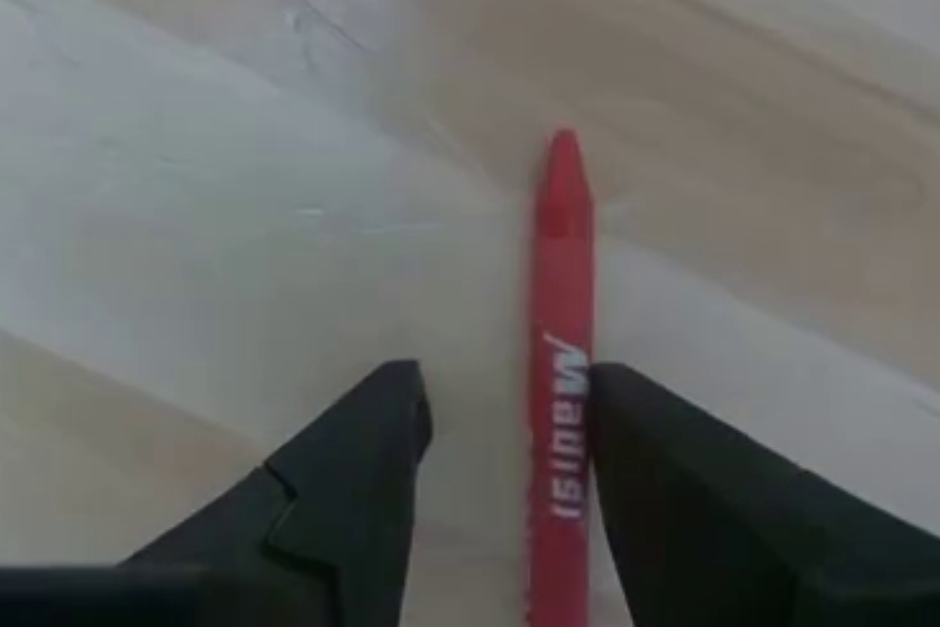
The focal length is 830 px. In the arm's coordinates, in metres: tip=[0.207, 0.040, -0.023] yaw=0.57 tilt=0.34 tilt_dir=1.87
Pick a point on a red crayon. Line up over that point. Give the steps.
Red crayon: pixel (554, 403)
Where the gripper would land: (502, 393)
Error right in the picture ≈ 0.005 m
Error up in the picture ≈ 0.000 m
Picture right, in the arm's axes = (cos(yaw), sin(yaw)) = (cos(0.57), sin(0.57)) = (0.842, 0.540)
Picture up, in the arm's axes = (-sin(yaw), cos(yaw)) = (-0.540, 0.842)
Move = error right × picture right + error up × picture up = 0.005 × (0.842, 0.540) + 0.000 × (-0.540, 0.842) = (0.004, 0.003) m
Target = tip + move = (0.207, 0.040) + (0.004, 0.003) = (0.211, 0.043) m
Length of the move = √(0.004² + 0.003²) = 0.005 m
Already lined up (within 0.02 m)? 0.005 < 0.02, so yes
